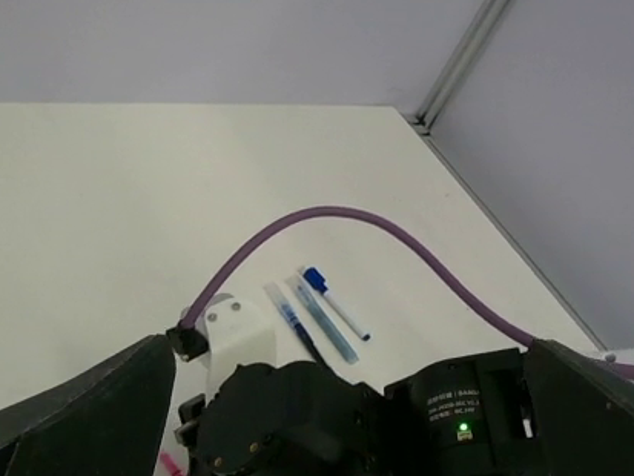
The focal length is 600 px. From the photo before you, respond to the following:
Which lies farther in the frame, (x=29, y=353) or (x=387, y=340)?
(x=387, y=340)

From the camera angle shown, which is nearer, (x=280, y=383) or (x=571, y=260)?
(x=280, y=383)

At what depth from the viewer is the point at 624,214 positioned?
847mm

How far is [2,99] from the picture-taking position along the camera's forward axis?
677 millimetres

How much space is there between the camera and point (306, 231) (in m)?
0.733

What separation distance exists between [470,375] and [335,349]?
33.2 cm

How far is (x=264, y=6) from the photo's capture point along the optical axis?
2.491 feet

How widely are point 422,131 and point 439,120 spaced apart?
4.2 centimetres

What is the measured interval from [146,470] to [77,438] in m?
0.035

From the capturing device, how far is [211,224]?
0.678 metres

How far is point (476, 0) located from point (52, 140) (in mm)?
660

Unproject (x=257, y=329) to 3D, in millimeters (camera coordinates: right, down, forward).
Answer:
(-37, 58, 378)

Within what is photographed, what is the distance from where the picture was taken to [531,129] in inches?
37.39

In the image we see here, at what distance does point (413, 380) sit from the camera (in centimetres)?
31.6

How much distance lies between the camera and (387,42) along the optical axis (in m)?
0.917

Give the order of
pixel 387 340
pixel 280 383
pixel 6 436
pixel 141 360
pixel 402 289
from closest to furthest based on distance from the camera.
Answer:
pixel 6 436
pixel 141 360
pixel 280 383
pixel 387 340
pixel 402 289

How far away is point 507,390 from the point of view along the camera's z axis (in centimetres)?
29.0

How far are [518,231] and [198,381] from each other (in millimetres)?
654

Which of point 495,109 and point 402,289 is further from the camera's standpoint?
point 495,109

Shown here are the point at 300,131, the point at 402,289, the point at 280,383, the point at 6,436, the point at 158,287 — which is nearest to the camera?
the point at 6,436

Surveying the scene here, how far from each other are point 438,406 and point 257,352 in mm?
132

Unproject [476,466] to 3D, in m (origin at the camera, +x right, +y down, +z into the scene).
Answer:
(0.074, 0.106, 0.267)

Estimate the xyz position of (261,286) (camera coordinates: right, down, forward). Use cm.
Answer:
(-5.8, 5.2, 64.4)
